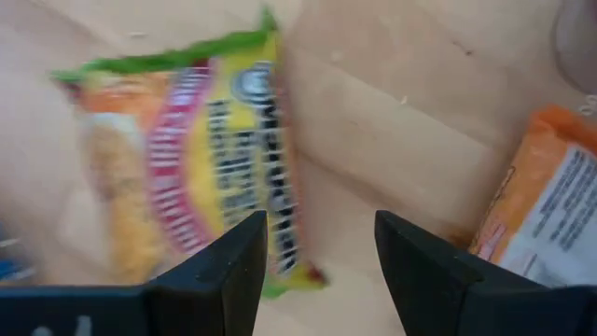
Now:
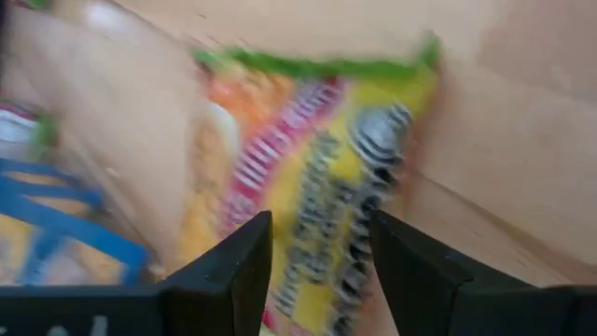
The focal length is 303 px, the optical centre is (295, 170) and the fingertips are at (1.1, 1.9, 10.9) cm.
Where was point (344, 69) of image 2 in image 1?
[207, 48]
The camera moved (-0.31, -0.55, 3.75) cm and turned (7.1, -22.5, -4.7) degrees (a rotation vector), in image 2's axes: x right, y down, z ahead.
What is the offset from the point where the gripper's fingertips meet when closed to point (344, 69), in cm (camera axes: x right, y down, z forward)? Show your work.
In image 1: (207, 48)
Lens distortion: too large to triangulate
Estimated depth ≈ 12.3 cm
Right of the camera = (x − centre x) × depth ÷ focal length = (344 − 295) × 12.3 ÷ 303 = 2.0 cm
Down from the camera = (y − centre y) × depth ÷ focal length = (69 − 170) × 12.3 ÷ 303 = -4.1 cm
Offset = (right, down, depth) − fingertips = (2.0, -4.1, 12.3) − (1.1, 1.9, 10.9) = (0.9, -6.0, 1.4) cm
Would closing now pinch that exact spot? no
